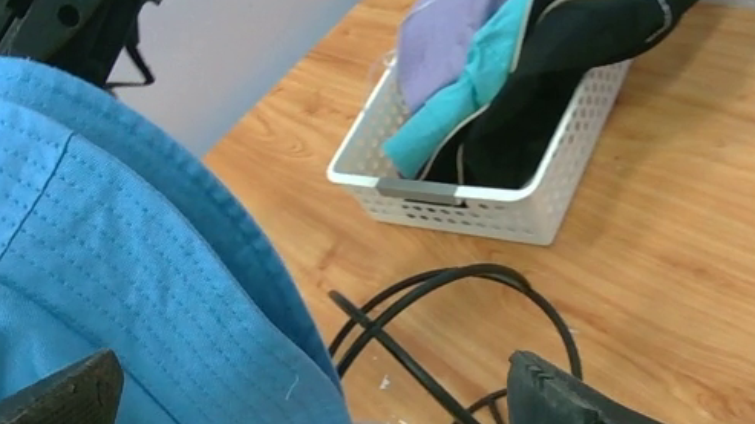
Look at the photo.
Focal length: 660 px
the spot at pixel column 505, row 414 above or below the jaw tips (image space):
Below
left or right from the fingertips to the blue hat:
Left
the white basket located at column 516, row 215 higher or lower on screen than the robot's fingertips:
Higher
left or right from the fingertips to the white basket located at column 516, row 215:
Right
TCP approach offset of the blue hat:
5.2 cm
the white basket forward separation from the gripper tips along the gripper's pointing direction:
30.0 cm
